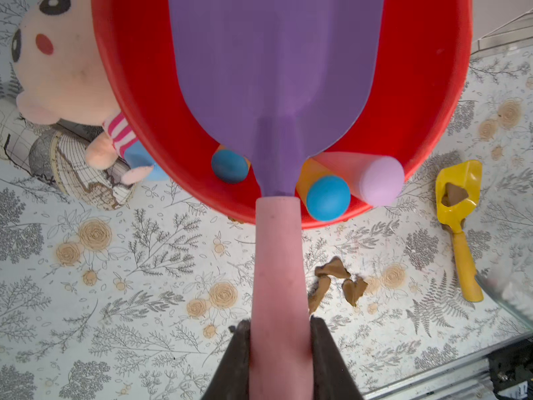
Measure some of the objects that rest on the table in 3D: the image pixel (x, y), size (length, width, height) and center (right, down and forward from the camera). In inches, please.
1. yellow scoop: [457, 188]; [7.8, 2.6, 1.3]; [11.5, 1.8, 13.0] in

